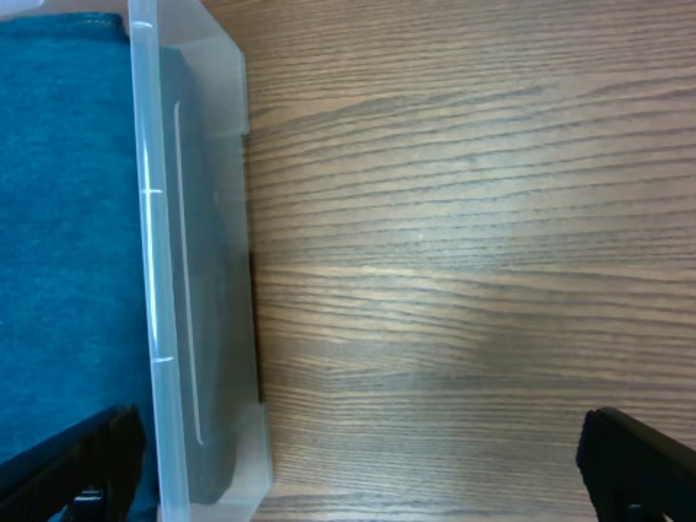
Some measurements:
> Distance, point (390, 154) to point (461, 374)?
A) 3.6 inches
B) 20.2 inches
C) 6.3 inches
D) 11.3 inches
C) 6.3 inches
> Depth ordering question: point (139, 340) in front of point (461, 374) relative to the camera?
A) Yes
B) No
A) Yes
> Depth of point (161, 229) from the viewer?
A) 15.8 inches
B) 9.0 inches
C) 5.1 inches
B) 9.0 inches
